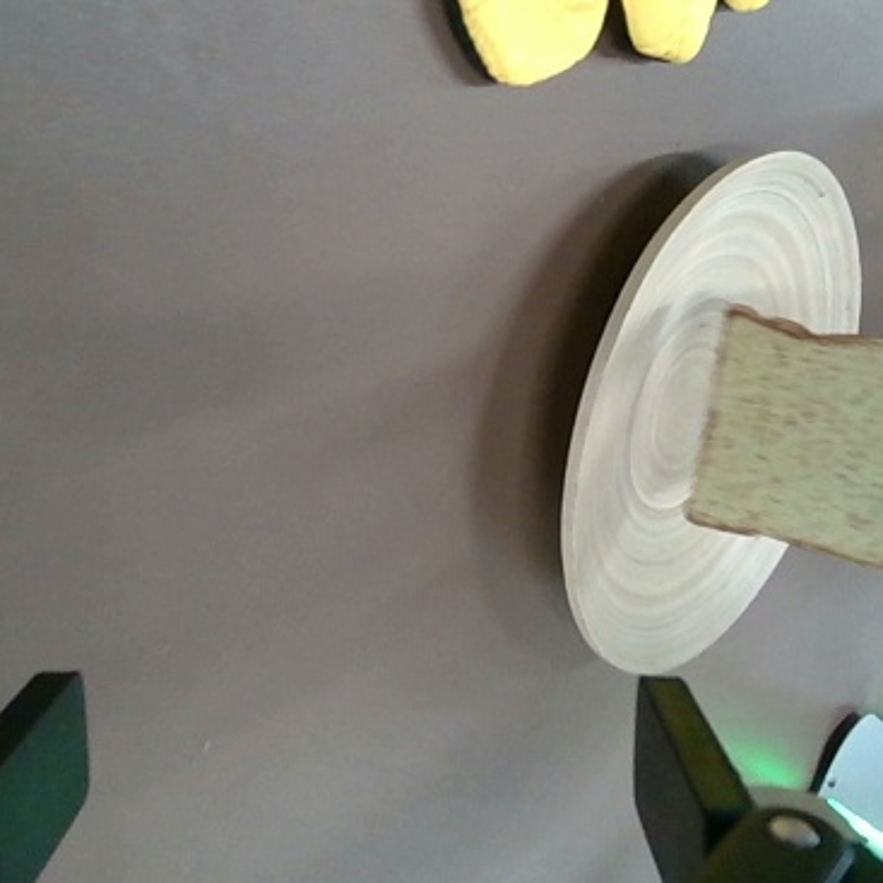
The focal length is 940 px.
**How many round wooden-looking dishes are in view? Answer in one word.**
One

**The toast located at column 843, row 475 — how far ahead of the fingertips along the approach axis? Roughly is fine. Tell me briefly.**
Around 12 in to go.

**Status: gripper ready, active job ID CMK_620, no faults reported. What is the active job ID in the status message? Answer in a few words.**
CMK_620

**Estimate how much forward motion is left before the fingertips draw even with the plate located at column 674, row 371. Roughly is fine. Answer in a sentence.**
That'd be 14 in.

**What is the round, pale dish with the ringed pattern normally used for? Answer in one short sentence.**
It is normally used for holding or serving food.

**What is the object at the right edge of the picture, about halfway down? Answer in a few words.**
A slice of bread

